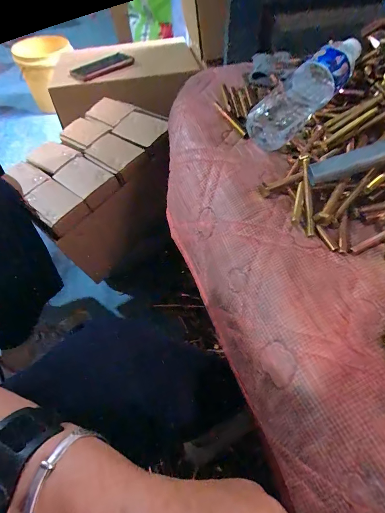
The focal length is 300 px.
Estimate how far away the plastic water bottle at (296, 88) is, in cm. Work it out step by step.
Endpoints: (252, 141), (355, 38)
Actual size ≈ 20.6 cm
Apparent size = √((355 − 252)² + (141 − 38)²) = 146 px
Distance = focal length × actual size / apparent size = 300 × 20.6 / 146 = 42.3 cm
